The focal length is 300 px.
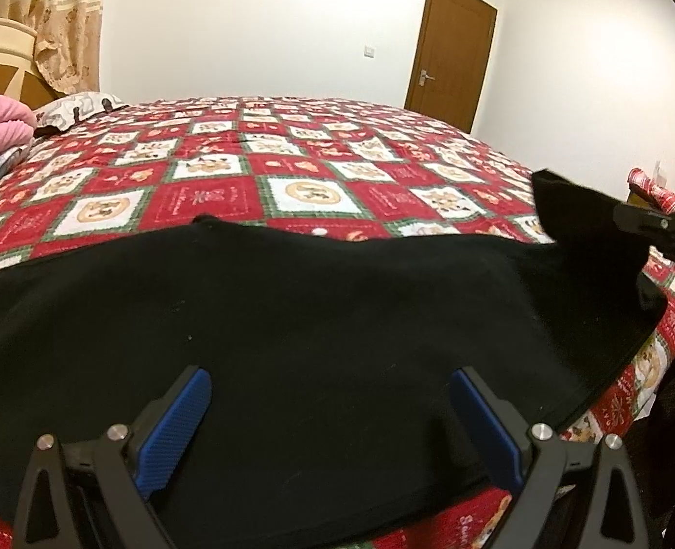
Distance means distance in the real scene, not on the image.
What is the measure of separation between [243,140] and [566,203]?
1.406ft

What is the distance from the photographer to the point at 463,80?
7.649 feet

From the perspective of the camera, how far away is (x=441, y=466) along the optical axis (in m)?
0.096

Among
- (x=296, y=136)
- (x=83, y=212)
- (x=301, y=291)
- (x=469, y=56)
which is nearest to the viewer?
(x=301, y=291)

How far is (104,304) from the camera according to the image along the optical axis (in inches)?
4.26

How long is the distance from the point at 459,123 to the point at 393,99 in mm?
828

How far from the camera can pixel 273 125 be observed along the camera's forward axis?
1.787 ft

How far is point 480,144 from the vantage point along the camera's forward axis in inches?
37.84

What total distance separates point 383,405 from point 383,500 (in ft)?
0.131

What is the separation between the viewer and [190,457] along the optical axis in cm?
7.9

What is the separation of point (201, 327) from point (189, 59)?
7.763 feet

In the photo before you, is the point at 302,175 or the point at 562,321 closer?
the point at 562,321

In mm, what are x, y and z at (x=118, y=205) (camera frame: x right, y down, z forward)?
(-190, -62, 203)

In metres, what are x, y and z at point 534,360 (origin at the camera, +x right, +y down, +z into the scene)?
(0.116, 0.049, 0.142)

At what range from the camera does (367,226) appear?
235 mm

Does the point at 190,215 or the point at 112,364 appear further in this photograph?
the point at 190,215

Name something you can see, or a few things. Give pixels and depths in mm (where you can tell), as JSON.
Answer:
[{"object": "pillow", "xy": [77, 106]}, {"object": "brown door", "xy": [454, 50], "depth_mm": 2098}]

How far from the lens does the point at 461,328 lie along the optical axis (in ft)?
0.490
